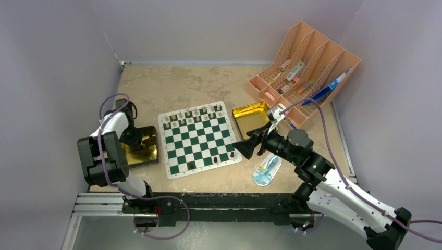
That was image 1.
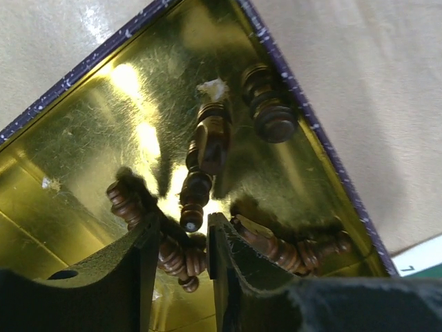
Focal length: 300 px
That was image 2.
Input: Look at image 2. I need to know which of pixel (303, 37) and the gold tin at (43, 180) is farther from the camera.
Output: The gold tin at (43, 180) is further away.
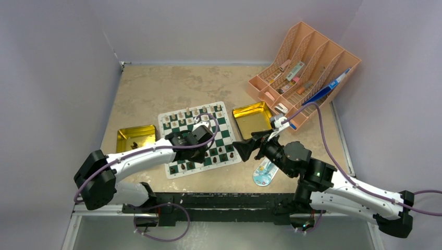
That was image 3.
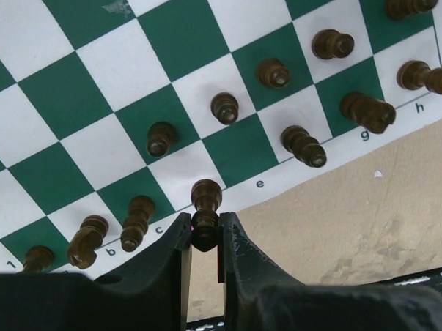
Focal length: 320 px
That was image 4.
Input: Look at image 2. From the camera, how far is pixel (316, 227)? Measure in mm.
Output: Roughly 169mm from the viewpoint.
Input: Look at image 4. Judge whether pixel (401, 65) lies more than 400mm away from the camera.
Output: No.
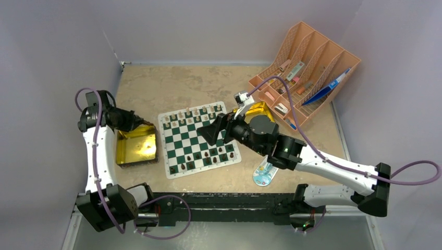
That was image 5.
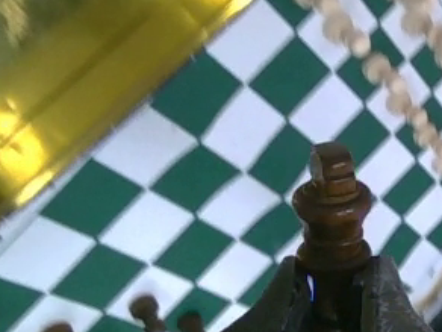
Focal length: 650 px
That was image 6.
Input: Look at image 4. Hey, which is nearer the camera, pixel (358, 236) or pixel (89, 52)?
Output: Pixel (89, 52) is closer.
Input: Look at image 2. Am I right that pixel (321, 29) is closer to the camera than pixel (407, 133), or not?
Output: Yes.
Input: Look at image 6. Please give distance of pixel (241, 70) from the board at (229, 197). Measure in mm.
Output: I'd say 79mm.
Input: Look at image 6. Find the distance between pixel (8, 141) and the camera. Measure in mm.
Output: Somewhere near 295mm.
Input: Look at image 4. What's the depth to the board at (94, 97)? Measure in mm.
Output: Estimated at 177mm.
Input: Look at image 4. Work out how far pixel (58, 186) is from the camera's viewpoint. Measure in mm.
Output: Maybe 195mm.
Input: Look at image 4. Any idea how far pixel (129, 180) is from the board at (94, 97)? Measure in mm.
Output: Approximately 53mm.
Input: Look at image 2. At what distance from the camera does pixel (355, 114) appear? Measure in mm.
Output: 140mm or so.
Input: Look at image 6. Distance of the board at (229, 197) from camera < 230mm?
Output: No.
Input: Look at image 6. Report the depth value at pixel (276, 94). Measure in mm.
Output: The camera is 351mm from pixel (276, 94).
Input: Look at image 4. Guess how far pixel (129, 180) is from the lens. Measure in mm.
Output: Roughly 197mm from the viewpoint.
